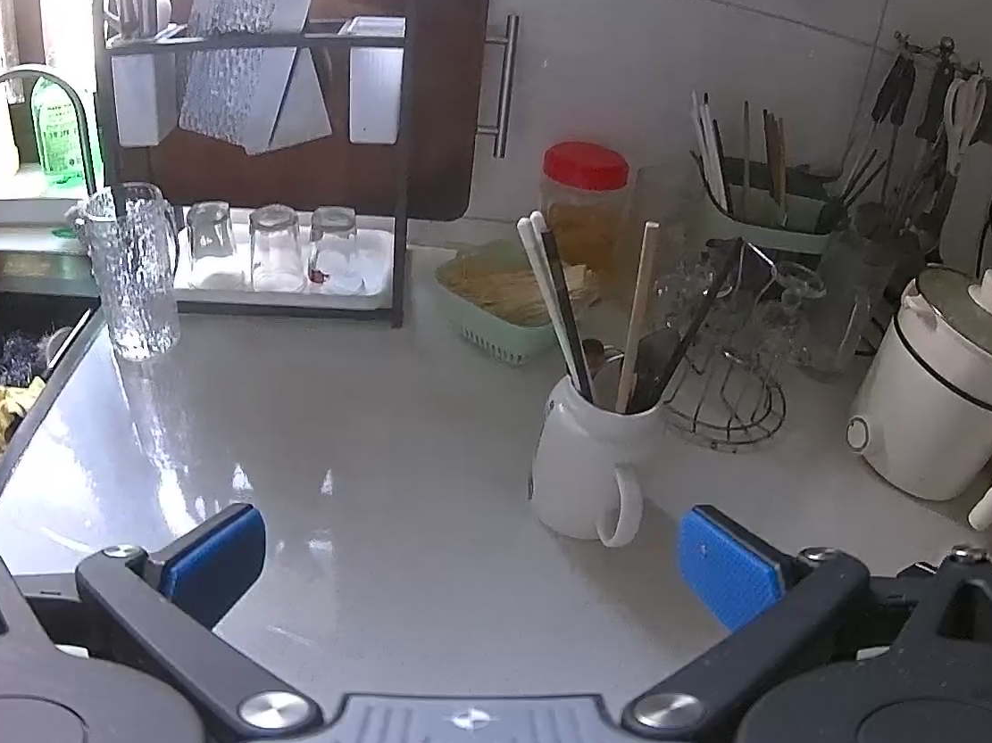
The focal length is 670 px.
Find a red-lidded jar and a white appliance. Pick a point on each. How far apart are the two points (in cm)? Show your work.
Red-lidded jar: pixel (587, 177), depth ≈ 67.6 cm
White appliance: pixel (958, 366), depth ≈ 48.2 cm
Difference in the image plane ≈ 36.9 cm
Depth difference = 67.6 − 48.2 = 19.4 cm
Total distance = √(difference in the image plane² + depth difference²) = √(36.9² + 19.4²) = 41.7 cm
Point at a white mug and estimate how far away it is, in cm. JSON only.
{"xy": [587, 482], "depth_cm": 46.5}
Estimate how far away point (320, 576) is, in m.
0.458
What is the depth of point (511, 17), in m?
0.645
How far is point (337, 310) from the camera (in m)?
0.697
